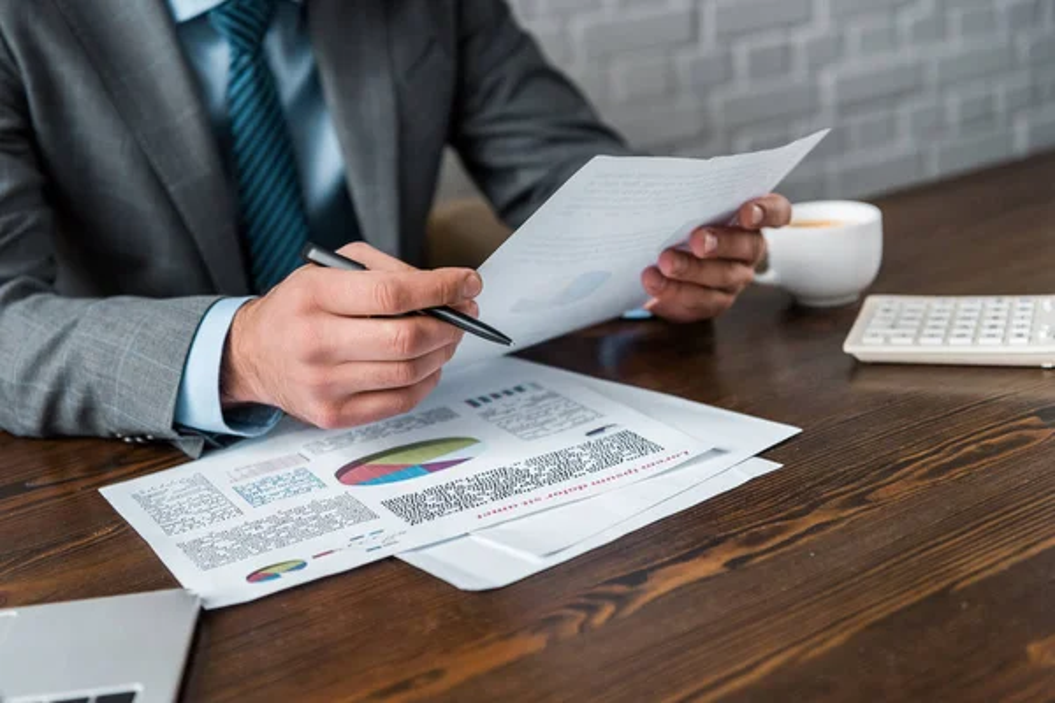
Is the gap between the camera and the surface at (278, 185) smaller than 2.9 feet? (Y/N)
Answer:
N
Is the gap between the camera and the white coffee cup at (825, 252) smaller than 11 feet? (Y/N)
Answer:
Y
Is the gap between the camera and the surface at (7, 540) smaller than 1.6 feet? (Y/N)
Answer:
N
Is the gap between the camera and the surface at (261, 413) smaller than 9.8 feet? (Y/N)
Answer:
Y
Is the gap between the camera and the surface at (500, 572) smaller than 5 feet? (Y/N)
Answer:
Y
Please estimate how far the surface at (261, 413) lies from the white coffee cup at (825, 252). (Unit: feet) Answer in a sentence.
Answer:
In the real scene, the surface at (261, 413) and the white coffee cup at (825, 252) are separated by 1.5 feet, point to point.
